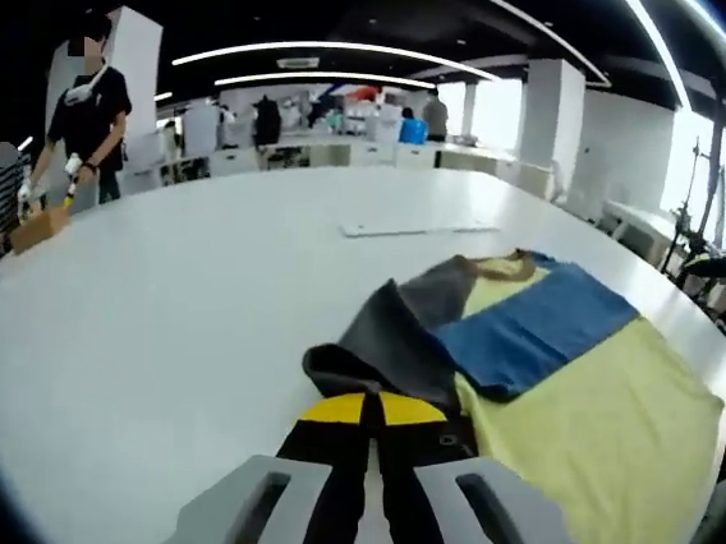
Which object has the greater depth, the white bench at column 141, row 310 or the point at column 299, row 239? The point at column 299, row 239 is deeper.
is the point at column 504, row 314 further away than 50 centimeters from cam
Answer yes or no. no
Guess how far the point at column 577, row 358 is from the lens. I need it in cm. It's about 18.1 centimeters away.
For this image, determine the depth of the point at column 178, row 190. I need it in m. Roughly 0.682 meters from the viewpoint.
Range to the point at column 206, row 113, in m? I'd estimate 1.627 meters.
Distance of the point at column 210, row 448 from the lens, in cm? Looks like 12.3 centimeters.
